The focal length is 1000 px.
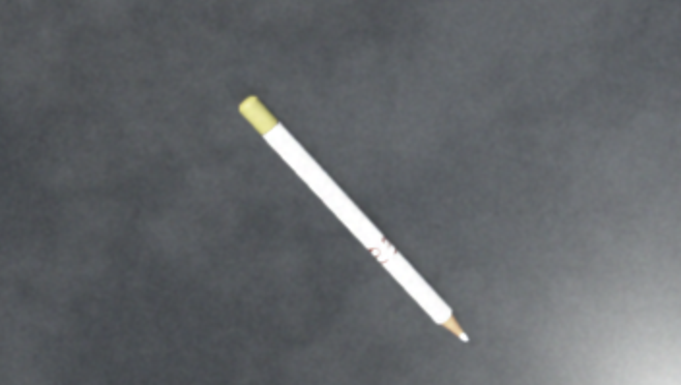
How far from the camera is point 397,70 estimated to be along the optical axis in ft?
1.205

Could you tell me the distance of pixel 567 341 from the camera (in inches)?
16.40

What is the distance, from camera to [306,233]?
15.51 inches

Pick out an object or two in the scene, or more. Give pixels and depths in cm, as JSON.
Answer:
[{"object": "pen", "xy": [349, 211], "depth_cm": 38.2}]

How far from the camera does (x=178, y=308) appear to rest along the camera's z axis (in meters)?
0.407

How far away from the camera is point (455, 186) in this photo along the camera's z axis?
0.387m

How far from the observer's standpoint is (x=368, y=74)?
0.368m
